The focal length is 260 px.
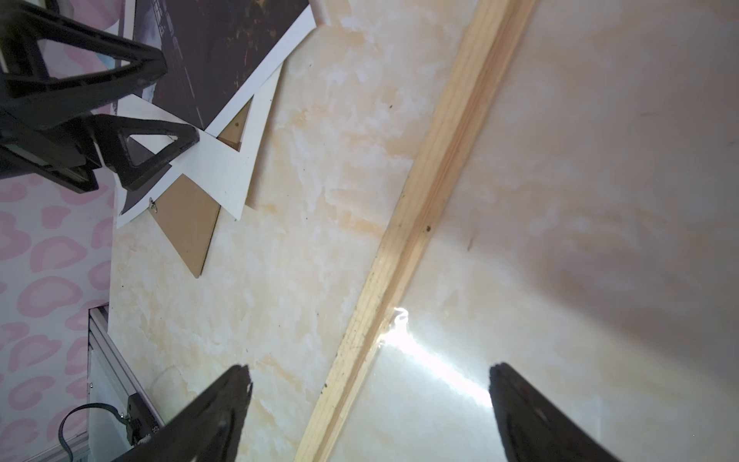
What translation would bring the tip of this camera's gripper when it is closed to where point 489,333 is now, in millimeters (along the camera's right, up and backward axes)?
(66, 0, -43)

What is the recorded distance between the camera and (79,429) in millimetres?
549

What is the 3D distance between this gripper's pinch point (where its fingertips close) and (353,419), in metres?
0.121

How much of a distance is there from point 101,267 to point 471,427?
660 mm

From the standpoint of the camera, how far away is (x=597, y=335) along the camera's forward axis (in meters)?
0.115

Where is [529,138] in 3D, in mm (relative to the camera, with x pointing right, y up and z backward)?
(77, 42, -123)

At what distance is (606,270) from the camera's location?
0.112 m

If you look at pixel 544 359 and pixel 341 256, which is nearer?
pixel 544 359

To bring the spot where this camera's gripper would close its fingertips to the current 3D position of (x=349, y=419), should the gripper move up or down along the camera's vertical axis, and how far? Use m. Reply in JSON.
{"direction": "down", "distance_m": 0.078}

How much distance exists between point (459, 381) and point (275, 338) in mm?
154

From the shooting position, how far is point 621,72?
0.106 metres

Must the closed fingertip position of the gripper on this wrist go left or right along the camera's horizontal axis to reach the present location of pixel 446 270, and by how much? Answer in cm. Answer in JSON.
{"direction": "right", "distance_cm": 4.6}

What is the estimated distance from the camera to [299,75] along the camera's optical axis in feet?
0.635

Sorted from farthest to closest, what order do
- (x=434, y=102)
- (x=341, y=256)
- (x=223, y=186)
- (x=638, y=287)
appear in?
(x=223, y=186) > (x=341, y=256) > (x=434, y=102) > (x=638, y=287)

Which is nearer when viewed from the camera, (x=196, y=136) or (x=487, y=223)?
(x=487, y=223)

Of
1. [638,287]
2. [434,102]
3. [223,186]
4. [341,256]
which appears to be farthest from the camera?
[223,186]

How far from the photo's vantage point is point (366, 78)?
0.544 ft

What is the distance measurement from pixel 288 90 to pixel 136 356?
1.466 ft

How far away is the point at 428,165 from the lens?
0.424ft

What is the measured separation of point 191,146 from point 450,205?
0.262 meters

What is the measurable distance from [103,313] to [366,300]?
61.8cm

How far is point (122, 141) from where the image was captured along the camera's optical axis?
0.790 feet

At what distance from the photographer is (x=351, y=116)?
0.173 meters

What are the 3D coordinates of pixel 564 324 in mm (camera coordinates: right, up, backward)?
(92, -40, -120)

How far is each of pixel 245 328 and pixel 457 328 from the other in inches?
7.83

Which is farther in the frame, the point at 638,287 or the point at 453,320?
the point at 453,320

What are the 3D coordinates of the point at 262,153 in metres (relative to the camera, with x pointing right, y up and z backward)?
(-0.089, 0.063, -0.219)
